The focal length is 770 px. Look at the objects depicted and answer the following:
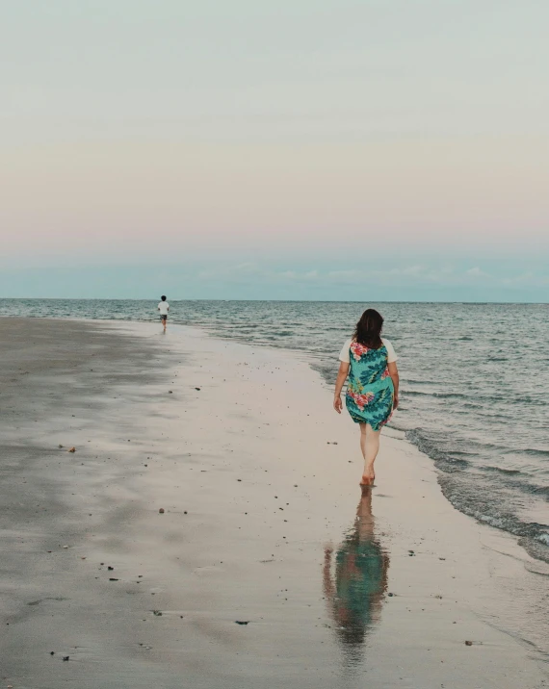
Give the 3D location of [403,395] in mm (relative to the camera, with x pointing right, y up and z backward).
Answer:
(3319, -1330, -19750)

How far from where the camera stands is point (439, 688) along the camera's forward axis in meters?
4.06

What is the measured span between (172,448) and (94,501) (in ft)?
9.48

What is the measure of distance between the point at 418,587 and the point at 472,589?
1.36ft

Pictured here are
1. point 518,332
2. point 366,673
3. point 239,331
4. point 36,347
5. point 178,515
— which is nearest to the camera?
point 366,673

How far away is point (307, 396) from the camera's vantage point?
1716cm

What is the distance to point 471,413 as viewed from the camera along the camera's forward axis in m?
17.1

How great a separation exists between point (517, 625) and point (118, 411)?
9369 mm

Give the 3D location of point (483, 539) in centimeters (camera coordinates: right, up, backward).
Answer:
(198, -185, -724)

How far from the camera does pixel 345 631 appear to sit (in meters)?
4.75

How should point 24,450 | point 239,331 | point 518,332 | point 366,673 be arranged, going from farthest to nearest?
1. point 518,332
2. point 239,331
3. point 24,450
4. point 366,673

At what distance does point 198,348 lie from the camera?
31578 millimetres

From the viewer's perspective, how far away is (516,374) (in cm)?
2797

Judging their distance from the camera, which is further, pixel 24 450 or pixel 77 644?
pixel 24 450

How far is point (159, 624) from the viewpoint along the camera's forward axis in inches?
186

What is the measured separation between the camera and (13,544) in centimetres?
612

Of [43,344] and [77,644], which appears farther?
[43,344]

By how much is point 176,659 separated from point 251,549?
2.14 metres

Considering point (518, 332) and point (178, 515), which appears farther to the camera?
point (518, 332)

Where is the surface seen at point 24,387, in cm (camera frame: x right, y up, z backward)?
(-511, -88, -1565)

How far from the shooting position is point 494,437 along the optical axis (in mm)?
14070

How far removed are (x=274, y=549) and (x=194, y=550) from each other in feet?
2.23

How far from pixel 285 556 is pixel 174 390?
10.8m
